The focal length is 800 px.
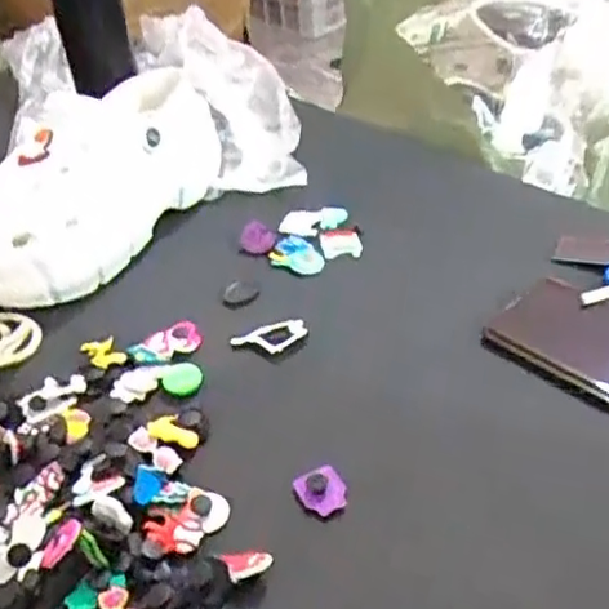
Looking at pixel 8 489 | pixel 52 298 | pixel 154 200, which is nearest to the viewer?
pixel 8 489

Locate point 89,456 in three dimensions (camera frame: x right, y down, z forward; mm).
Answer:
(-123, 87, 459)

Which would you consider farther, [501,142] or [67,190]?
[501,142]

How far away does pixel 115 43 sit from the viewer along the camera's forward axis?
0.725 m

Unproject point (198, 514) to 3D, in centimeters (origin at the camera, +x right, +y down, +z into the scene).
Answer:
(-5.5, 10.8, 41.4)

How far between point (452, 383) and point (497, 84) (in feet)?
1.192

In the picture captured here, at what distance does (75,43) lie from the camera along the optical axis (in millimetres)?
751

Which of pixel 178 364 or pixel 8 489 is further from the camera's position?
pixel 178 364

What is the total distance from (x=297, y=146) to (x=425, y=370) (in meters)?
0.262

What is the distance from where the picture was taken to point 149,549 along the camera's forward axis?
15.63 inches

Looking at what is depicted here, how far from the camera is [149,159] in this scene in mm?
607

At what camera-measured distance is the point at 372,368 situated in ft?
1.667

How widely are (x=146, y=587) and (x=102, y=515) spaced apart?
4.3 cm

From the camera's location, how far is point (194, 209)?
2.188 ft

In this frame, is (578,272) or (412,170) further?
(412,170)

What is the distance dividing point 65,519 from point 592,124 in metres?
0.566

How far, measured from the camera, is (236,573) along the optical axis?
1.249ft

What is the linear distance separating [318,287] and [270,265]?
0.138 ft

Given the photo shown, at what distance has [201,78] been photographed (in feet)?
2.544

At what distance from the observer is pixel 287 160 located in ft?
2.220

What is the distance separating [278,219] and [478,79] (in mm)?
265

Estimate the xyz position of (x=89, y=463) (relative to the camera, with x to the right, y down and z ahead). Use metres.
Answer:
(-0.120, 0.089, 0.448)

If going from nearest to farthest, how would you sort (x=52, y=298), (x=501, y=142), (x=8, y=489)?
(x=8, y=489), (x=52, y=298), (x=501, y=142)
